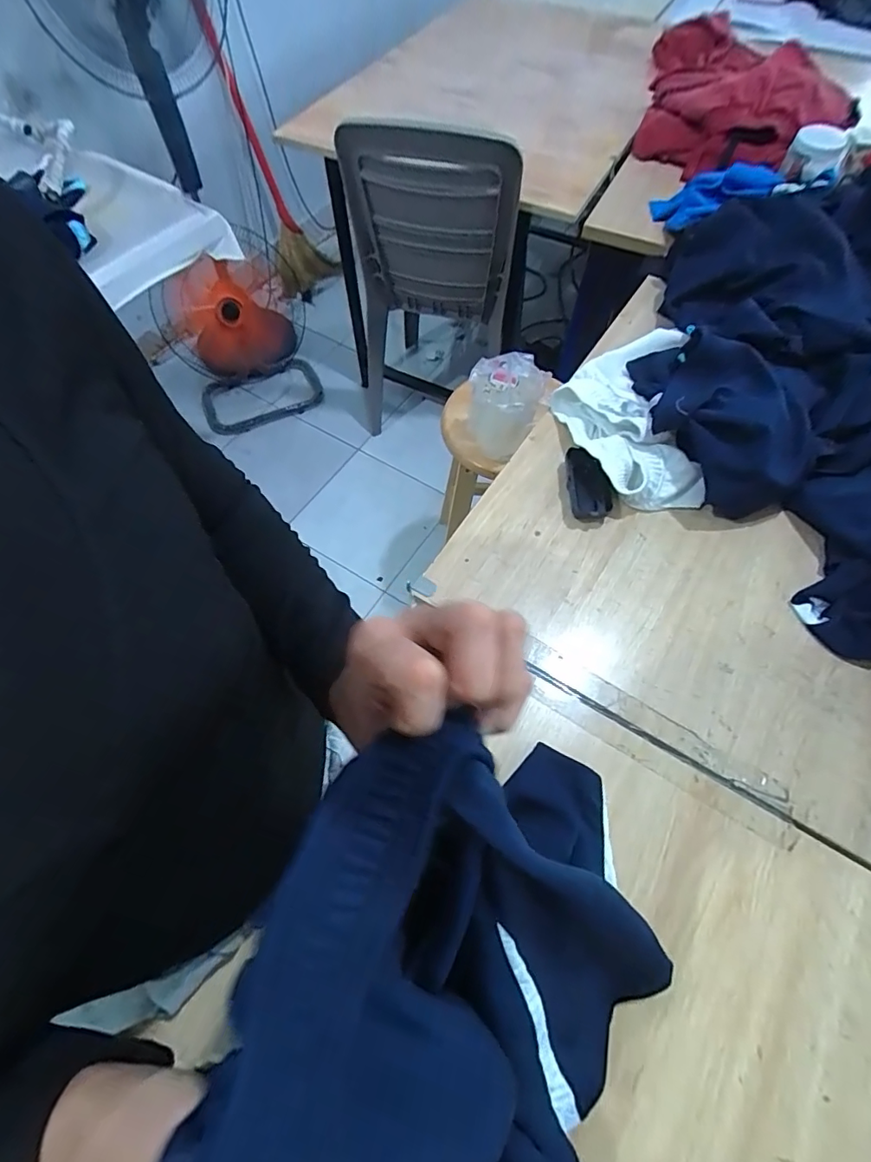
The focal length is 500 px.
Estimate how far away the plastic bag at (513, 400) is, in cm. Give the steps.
Edges: (505, 353), (505, 463)
Actual size ≈ 20.1 cm
Size in pixels = 463 - 353 = 110 px
Distance = focal length * actual size / size in pixels = 500 * 20.1 / 110 = 91.4 cm
